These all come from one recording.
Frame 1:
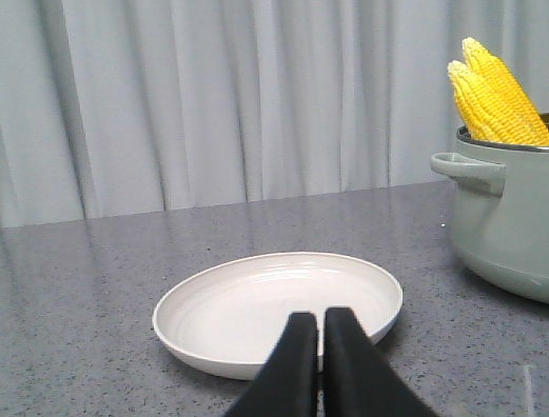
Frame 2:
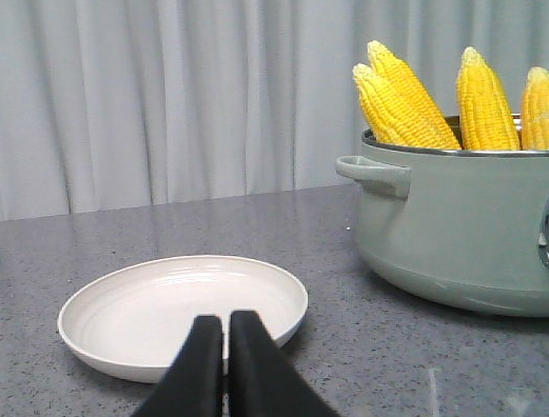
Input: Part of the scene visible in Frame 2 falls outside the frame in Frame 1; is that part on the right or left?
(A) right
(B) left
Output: A
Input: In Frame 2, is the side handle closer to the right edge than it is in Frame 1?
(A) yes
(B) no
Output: B
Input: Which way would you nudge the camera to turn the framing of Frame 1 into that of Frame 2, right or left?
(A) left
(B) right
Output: B
